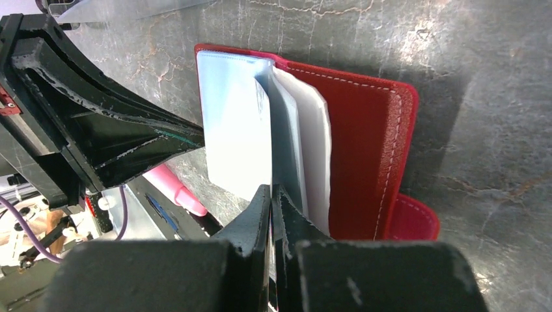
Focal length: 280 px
Is the point at (216, 229) nearer the camera than the point at (232, 196) is? no
What's the camera's distance to the point at (219, 156)? 198 millimetres
Depth to the point at (392, 97), please. 102 millimetres
Estimate depth: the point at (331, 80). 118 millimetres
Camera-to-point at (308, 239) range? 78 millimetres
depth from camera for the point at (94, 56) 423 millimetres
Using depth, how far is the point at (219, 156) from the point at (308, 239)? 131 millimetres
